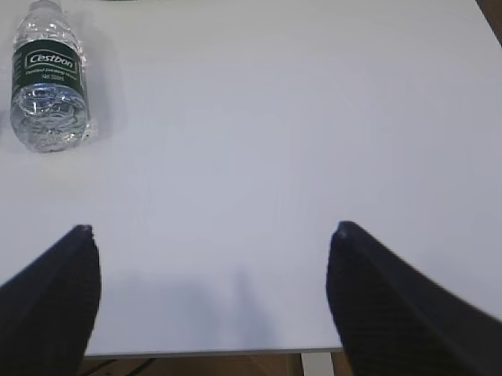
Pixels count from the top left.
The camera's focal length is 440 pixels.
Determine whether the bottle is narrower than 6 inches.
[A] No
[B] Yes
[B]
